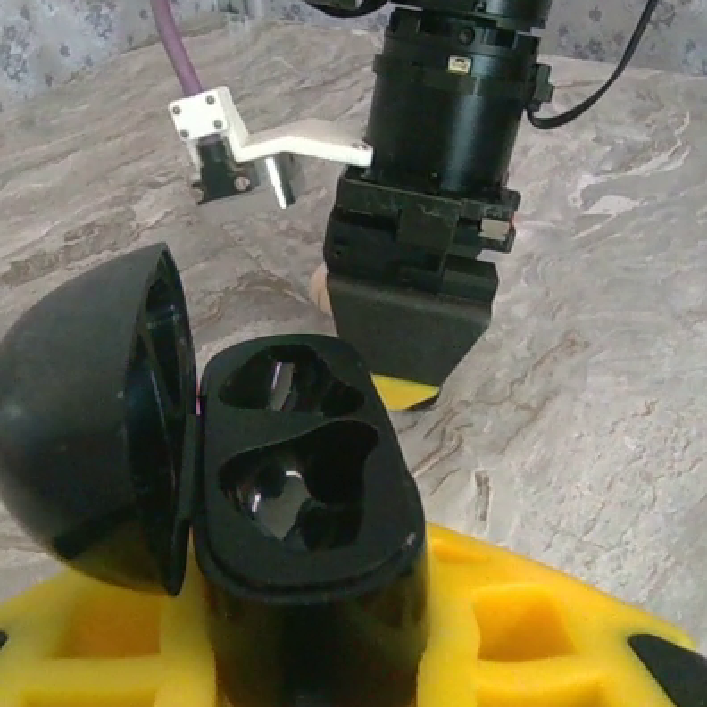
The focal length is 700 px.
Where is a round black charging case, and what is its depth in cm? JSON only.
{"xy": [282, 468], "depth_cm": 7.2}
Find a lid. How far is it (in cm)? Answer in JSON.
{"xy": [88, 397], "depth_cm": 5.7}
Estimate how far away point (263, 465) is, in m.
0.071
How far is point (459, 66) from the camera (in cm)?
23.7
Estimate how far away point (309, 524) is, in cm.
6.9
